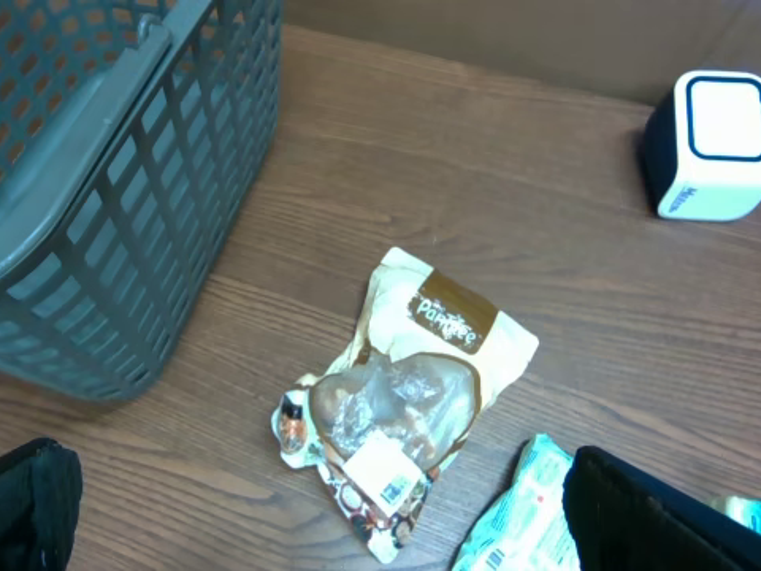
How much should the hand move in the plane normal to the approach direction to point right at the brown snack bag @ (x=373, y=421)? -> Right 1.7 inches; down 7.5 inches
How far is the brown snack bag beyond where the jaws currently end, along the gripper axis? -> 9.2 inches
